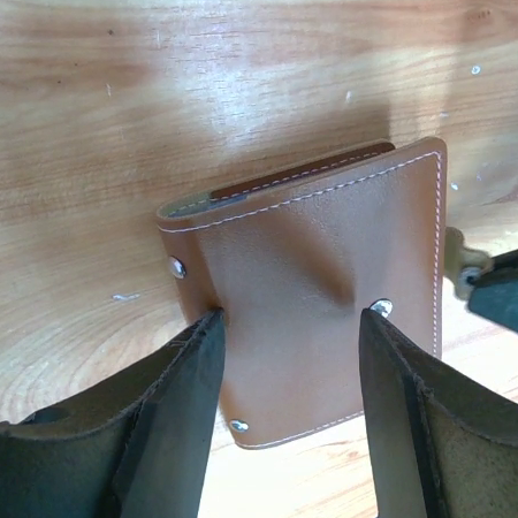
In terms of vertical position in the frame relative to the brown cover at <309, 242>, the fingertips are further down.
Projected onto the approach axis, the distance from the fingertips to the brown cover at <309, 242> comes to 1.1 centimeters.
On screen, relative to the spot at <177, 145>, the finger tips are lower.
